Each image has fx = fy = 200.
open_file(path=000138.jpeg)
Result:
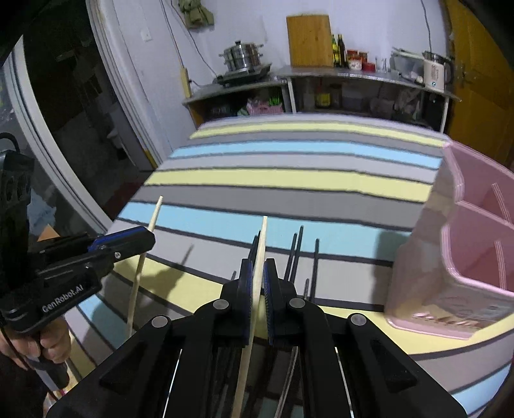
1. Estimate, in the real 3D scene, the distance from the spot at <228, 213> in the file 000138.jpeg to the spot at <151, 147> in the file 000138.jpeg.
123.0 cm.
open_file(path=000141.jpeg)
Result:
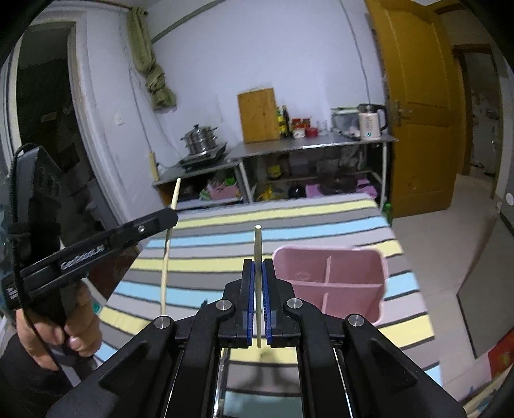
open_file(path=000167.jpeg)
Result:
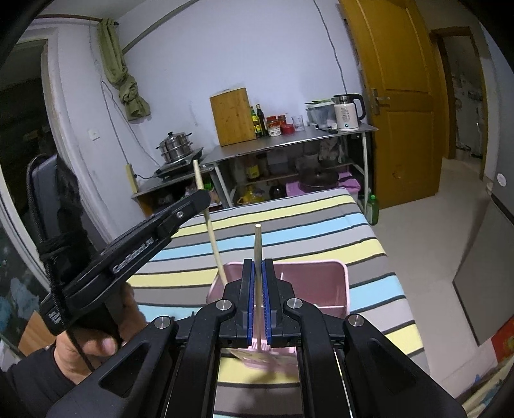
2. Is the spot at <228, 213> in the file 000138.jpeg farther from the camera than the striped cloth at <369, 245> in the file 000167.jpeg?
No.
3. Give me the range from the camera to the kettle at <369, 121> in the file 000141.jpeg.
99.5 cm.
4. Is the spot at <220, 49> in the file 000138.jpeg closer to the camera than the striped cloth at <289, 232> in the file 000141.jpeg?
No.
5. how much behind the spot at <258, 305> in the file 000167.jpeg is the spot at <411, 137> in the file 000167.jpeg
96.5 cm.
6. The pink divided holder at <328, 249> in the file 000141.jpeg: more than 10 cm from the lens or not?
Yes.
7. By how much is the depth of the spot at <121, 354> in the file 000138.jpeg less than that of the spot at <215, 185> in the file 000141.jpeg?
139.9 cm.
